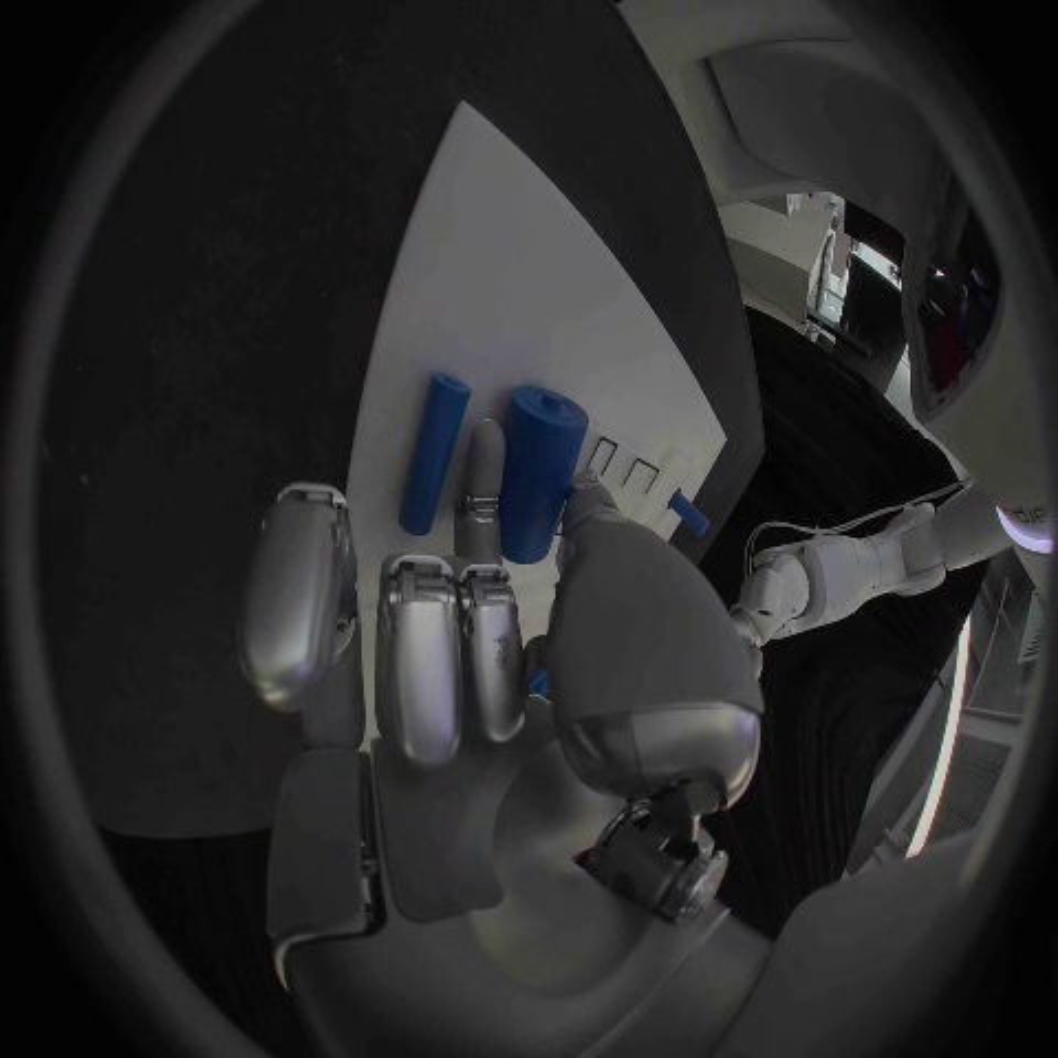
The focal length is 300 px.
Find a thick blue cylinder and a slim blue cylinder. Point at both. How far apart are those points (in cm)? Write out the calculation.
Thick blue cylinder: pixel (536, 461), depth ≈ 11.5 cm
Slim blue cylinder: pixel (433, 452), depth ≈ 10.1 cm
Offset across the image ≈ 3.7 cm
Depth offset = 11.5 - 10.1 = 1.4 cm
Straight-line distance = √(offset across the image² + depth offset²) = √(3.7² + 1.4²) = 4.0 cm
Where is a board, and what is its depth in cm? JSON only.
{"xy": [450, 289], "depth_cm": 8.7}
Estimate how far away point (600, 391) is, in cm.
15.4
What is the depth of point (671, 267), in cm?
13.6
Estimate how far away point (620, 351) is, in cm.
14.7
